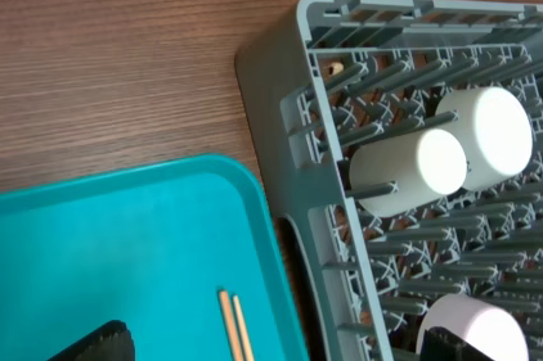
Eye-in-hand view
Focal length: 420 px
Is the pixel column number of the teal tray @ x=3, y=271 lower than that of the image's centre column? yes
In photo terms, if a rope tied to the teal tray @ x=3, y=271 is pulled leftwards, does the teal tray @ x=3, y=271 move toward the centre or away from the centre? away from the centre
